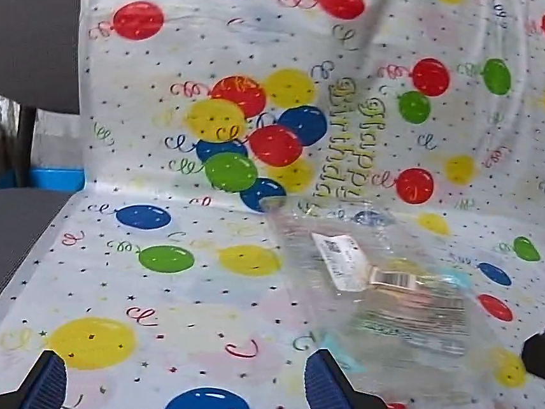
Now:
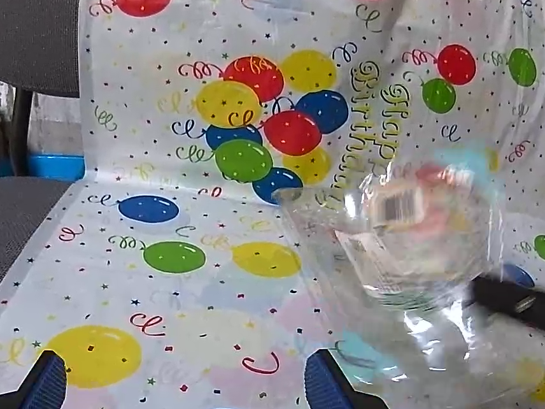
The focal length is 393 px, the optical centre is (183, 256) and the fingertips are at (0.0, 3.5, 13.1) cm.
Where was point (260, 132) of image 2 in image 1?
[246, 146]
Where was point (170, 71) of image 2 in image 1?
[163, 90]
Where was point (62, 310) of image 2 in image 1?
[65, 304]
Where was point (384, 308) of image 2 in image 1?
[354, 301]
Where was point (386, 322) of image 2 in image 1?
[355, 314]
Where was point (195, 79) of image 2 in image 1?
[186, 98]
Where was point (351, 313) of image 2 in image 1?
[324, 306]
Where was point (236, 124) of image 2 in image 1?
[223, 139]
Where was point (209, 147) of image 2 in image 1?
[199, 160]
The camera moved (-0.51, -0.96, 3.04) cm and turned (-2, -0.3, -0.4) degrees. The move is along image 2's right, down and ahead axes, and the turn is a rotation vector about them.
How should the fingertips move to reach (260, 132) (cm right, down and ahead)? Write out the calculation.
Same point in image 1: (246, 146)
Lens distortion: too large to triangulate
Estimated depth ≈ 33.8 cm
Right of the camera ≈ 7.0 cm
Down from the camera ≈ -11.1 cm
From the fingertips = (right, down, depth) - fingertips = (7.0, -11.1, 33.8) - (0.0, 3.5, 13.1) = (7.0, -14.6, 20.7) cm
If I closed now, would that point be between the fingertips? no
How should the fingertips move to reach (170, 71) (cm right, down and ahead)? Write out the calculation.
Same point in image 1: (163, 90)
Lens distortion: too large to triangulate
Estimated depth ≈ 31.6 cm
Right of the camera ≈ -1.1 cm
Down from the camera ≈ -16.1 cm
From the fingertips = (right, down, depth) - fingertips = (-1.1, -16.1, 31.6) - (0.0, 3.5, 13.1) = (-1.1, -19.6, 18.5) cm
If I closed now, would that point be between the fingertips? no
